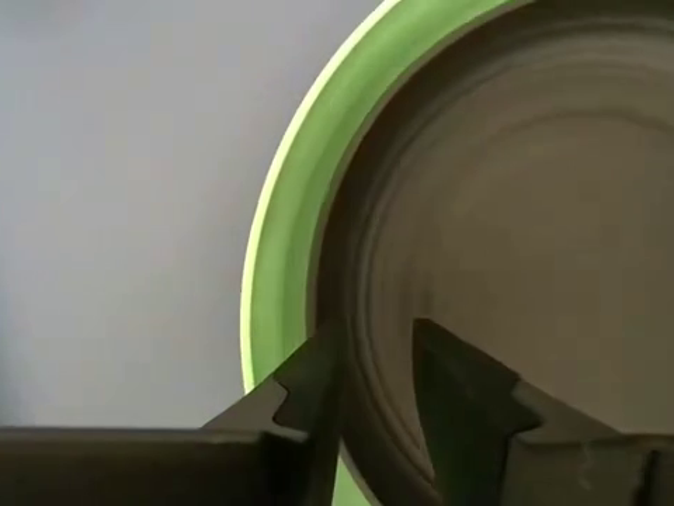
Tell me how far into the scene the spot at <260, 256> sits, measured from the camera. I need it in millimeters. 142 millimeters.
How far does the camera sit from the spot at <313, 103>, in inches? 5.5 inches.
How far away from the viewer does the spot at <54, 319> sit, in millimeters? 179 millimeters.
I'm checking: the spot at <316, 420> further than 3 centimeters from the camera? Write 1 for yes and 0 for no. 1
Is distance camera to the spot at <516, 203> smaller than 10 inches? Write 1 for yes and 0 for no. 1
